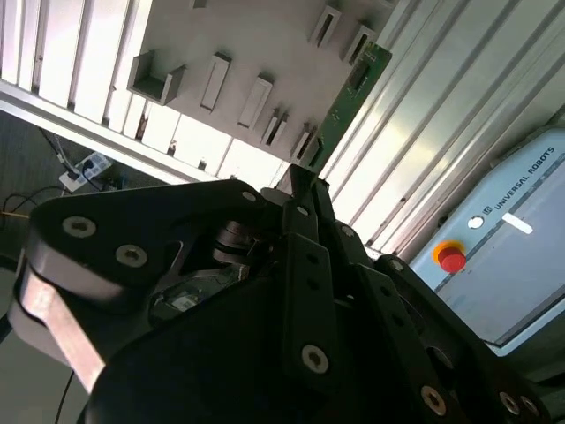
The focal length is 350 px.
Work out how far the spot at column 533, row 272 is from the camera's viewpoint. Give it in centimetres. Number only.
43.9

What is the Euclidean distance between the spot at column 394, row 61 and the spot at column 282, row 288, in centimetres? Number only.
33.8

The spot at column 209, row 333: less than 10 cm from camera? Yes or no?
yes

